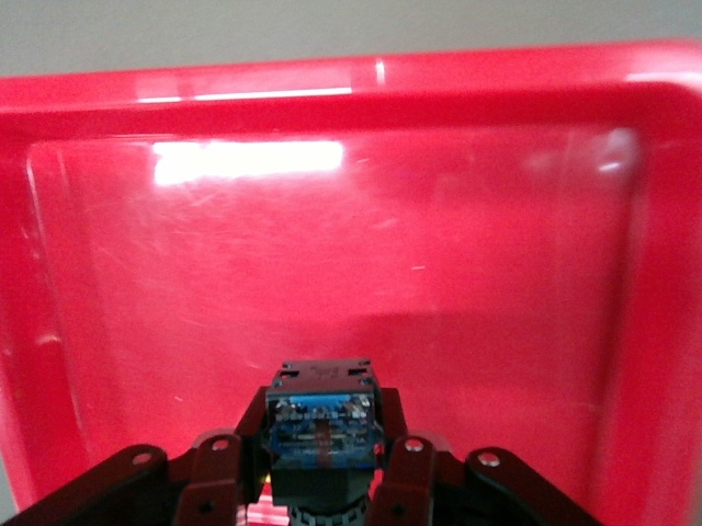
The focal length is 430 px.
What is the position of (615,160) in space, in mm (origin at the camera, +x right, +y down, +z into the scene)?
(108, -44, 174)

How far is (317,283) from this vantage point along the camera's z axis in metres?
0.205

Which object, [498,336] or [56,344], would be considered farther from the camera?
[56,344]

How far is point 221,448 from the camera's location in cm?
11.5

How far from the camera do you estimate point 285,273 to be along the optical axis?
20.6cm

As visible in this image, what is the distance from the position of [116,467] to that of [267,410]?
0.148 feet

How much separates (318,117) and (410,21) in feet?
0.178

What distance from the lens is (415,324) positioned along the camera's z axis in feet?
0.667

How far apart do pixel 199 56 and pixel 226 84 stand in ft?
0.139

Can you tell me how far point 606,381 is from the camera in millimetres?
199

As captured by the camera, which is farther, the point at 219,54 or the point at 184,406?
the point at 184,406

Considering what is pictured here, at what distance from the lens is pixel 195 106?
16.6 cm

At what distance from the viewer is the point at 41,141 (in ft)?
0.666

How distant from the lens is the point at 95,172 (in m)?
0.206

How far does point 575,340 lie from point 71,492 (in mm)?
195

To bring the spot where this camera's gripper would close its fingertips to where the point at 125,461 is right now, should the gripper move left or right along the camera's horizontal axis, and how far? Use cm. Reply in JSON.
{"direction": "left", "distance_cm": 4.8}

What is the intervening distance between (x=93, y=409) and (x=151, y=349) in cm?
5.8

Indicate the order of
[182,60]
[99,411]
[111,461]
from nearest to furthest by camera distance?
[111,461] < [182,60] < [99,411]

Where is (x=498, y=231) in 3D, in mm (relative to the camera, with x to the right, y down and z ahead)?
(64, -16, 188)

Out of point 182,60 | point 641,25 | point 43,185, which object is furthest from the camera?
point 43,185

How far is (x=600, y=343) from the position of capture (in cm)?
19.4

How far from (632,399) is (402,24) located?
19.3 cm

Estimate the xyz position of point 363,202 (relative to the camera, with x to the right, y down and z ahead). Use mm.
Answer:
(4, -30, 192)

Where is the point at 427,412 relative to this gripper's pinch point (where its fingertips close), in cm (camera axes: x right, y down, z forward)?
(4.7, 1.1, 5.0)

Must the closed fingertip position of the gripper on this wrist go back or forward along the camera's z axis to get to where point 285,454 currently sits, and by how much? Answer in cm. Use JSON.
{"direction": "back", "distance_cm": 3.5}

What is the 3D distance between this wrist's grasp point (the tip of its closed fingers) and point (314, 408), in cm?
4.1

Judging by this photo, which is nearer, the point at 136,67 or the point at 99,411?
the point at 136,67
